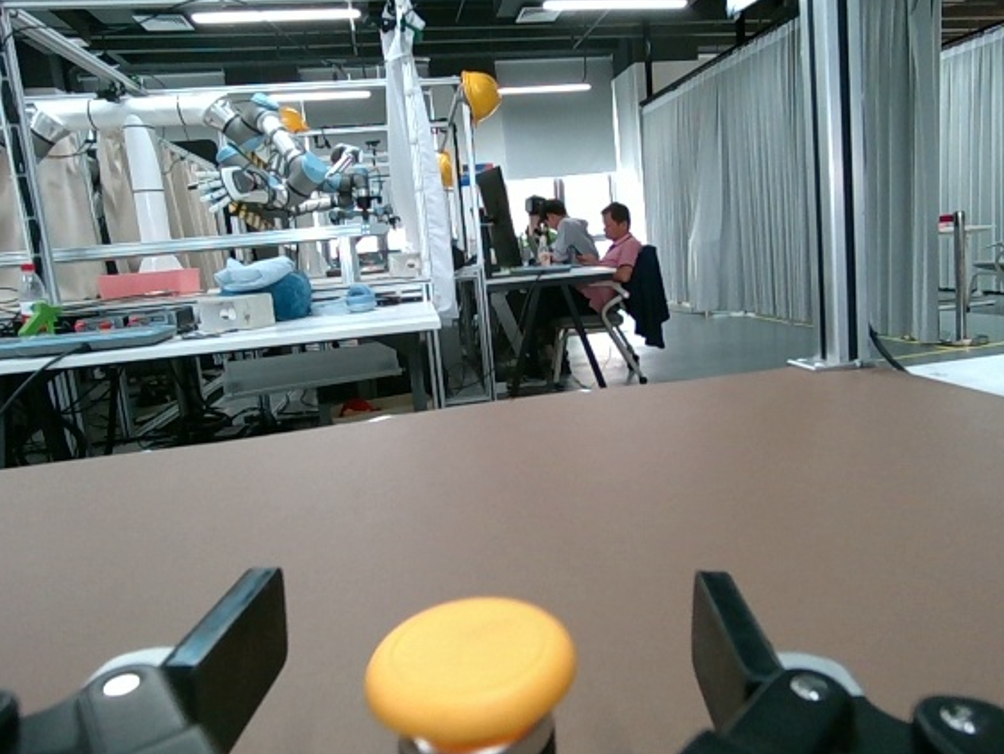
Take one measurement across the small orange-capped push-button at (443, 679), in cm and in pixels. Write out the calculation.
Actual size ≈ 3.6 cm
Endpoints: (366, 696), (574, 652)
Size in pixels = √((574 - 366)² + (696 - 652)²) = 213 px
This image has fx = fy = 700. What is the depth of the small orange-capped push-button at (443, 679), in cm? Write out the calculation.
Depth = focal length · actual size / size in pixels = 700 · 3.6 / 213 = 11.8 cm
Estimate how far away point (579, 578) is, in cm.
31.2
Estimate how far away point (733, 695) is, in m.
0.119
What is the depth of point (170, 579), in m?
0.343
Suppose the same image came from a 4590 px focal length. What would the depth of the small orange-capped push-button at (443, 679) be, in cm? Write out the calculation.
Depth = focal length · actual size / size in pixels = 4590 · 3.6 / 213 = 77.6 cm
